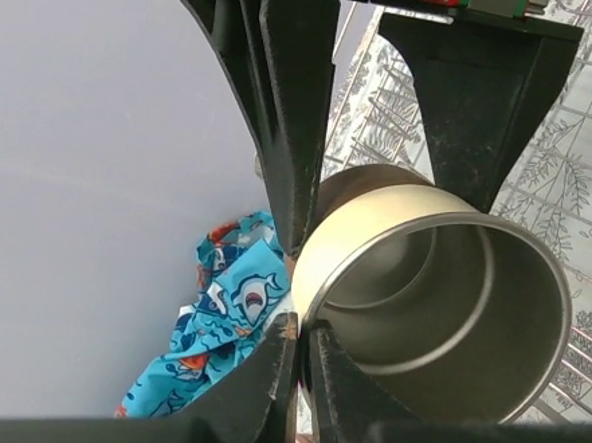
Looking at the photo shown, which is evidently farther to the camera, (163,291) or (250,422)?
(163,291)

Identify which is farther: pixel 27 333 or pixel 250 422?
pixel 27 333

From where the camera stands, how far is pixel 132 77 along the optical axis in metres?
0.538

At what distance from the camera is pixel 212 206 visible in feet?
2.107

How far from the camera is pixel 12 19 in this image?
47.2 cm

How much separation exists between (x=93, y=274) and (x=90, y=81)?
8.63 inches

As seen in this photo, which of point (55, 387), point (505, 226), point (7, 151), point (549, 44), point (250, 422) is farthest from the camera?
point (55, 387)

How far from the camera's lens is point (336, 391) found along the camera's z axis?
0.089 metres

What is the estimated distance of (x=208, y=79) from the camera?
57.2cm

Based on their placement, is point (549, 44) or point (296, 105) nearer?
point (296, 105)

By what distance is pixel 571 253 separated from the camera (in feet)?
1.155

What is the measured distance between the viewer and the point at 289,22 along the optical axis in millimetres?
140

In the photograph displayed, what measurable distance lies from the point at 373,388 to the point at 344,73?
55.3cm

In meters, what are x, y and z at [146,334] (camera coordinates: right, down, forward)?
(-0.195, 0.149, 0.684)

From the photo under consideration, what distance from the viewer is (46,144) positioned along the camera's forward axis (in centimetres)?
52.9

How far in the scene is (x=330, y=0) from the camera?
0.142 meters

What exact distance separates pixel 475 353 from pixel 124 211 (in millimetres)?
498

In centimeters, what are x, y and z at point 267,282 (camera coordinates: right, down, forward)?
(-3.2, 7.0, 59.5)

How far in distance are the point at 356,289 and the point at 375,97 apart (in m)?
0.391

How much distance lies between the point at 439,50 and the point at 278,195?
10.0cm

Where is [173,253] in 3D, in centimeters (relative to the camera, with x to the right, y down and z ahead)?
(-14.9, 3.9, 64.9)

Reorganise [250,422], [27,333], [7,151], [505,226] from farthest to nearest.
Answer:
[27,333], [7,151], [505,226], [250,422]
